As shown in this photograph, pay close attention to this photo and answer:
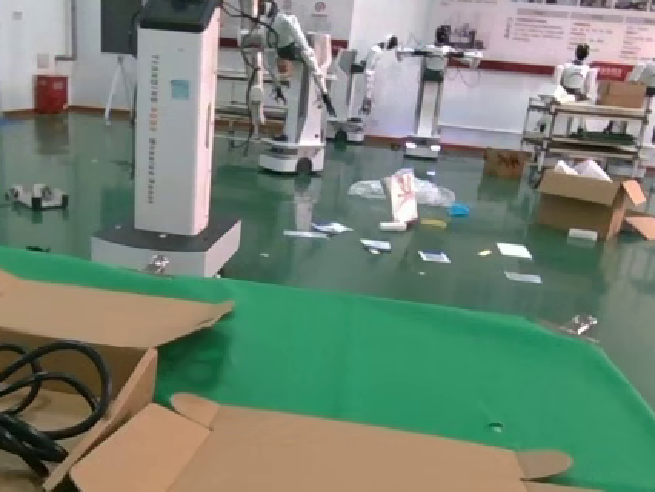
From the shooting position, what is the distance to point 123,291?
70.9 centimetres

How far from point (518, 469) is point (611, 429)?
14.5 centimetres

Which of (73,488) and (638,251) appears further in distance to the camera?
(638,251)

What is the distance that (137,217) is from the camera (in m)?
2.61

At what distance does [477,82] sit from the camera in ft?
23.23

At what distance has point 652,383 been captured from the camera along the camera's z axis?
249.1 cm

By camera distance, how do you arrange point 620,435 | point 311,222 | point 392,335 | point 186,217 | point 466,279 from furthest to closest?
point 311,222 > point 466,279 > point 186,217 > point 392,335 > point 620,435

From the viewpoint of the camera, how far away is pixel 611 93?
6.50 meters

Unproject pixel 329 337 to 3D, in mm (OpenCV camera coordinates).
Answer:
(2, 101, 660)

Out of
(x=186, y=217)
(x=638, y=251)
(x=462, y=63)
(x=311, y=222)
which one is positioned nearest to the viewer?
(x=186, y=217)

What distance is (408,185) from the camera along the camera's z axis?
14.686ft

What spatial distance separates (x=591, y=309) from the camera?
3.21m

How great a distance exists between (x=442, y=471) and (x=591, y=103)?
6.69 meters

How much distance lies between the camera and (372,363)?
2.008ft

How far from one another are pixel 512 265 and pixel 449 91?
3.86 m

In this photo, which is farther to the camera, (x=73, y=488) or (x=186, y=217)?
(x=186, y=217)

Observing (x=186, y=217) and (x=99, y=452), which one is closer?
(x=99, y=452)

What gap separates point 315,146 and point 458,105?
2352 mm

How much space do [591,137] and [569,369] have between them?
247.22 inches

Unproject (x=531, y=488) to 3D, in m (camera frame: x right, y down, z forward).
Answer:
(0.143, 0.170, 0.426)

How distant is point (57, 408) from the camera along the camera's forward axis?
465mm

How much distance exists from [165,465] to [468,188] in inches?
228.52

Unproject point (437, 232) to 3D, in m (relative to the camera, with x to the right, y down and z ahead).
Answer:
(0.757, -0.086, 4.284)
